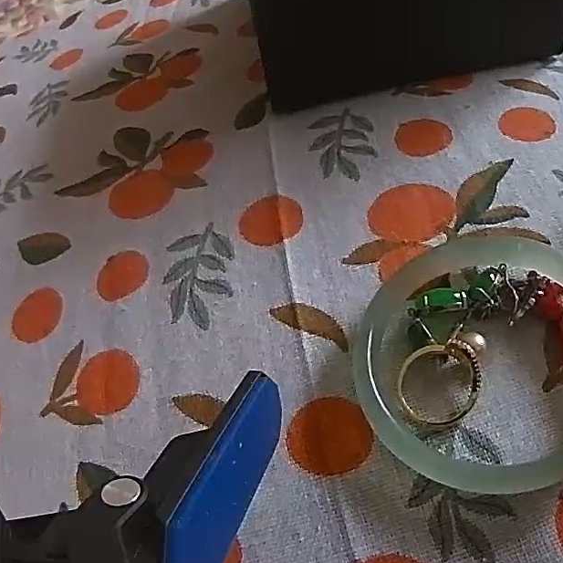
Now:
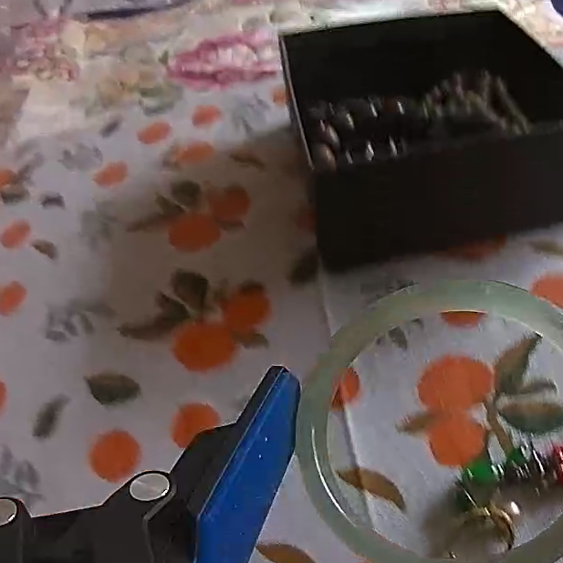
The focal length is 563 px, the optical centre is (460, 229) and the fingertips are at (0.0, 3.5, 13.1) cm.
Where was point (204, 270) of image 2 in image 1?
[148, 125]
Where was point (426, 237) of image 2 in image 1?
[383, 72]
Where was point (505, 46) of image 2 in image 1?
out of view
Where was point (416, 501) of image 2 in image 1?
[360, 337]
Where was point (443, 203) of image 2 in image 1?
[399, 27]
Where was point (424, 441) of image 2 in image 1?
[373, 271]
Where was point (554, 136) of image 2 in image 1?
out of view
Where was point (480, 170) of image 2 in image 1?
out of view
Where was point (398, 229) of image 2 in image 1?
[350, 58]
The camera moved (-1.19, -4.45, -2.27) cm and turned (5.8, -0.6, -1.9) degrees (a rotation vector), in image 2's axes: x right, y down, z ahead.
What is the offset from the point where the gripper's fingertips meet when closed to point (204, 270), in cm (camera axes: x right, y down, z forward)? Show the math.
Match in image 1: (148, 125)
Lens distortion: too large to triangulate
Estimated depth ~ 23.1 cm
Right of the camera ~ -11.4 cm
Down from the camera ~ 1.8 cm
From the fingertips = (right, down, depth) - fingertips = (-11.4, 1.8, 23.1) - (0.0, 3.5, 13.1) = (-11.4, -1.7, 10.0) cm
Between the fingers? no
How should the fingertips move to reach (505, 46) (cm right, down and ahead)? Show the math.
Match in image 1: out of view, so can't triangulate
Estimated depth ~ 30.8 cm
Right of the camera ~ 2.5 cm
Down from the camera ~ -10.4 cm
From the fingertips = (right, down, depth) - fingertips = (2.5, -10.4, 30.8) - (0.0, 3.5, 13.1) = (2.5, -13.9, 17.7) cm
Between the fingers? no
